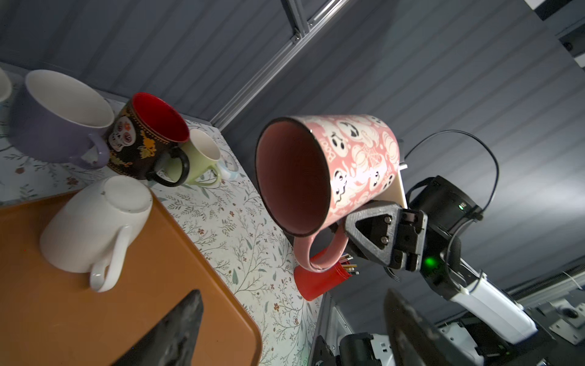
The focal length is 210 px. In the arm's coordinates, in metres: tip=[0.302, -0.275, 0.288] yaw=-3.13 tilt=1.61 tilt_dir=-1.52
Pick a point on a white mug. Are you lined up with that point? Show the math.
White mug: pixel (95, 222)
Spot straight below the gripper: below the image
Offset right in the image ≈ -0.112 m
Offset up in the image ≈ 0.122 m
Image right, in the arm's axes = (cos(yaw), sin(yaw)) = (cos(-3.13), sin(-3.13)) = (-1.000, -0.012)
Image up, in the arm's axes = (-sin(yaw), cos(yaw)) = (0.012, -1.000)
Move = offset right × image right + offset up × image up = -0.112 × (-1.000, -0.012) + 0.122 × (0.012, -1.000) = (0.113, -0.121) m
New position = tip + move = (0.302, -0.275) + (0.113, -0.121) = (0.415, -0.396) m
Distance to move = √(0.113² + (-0.121)²) = 0.166 m
Lined up (within 0.02 m)? 0.166 ≥ 0.02, so no
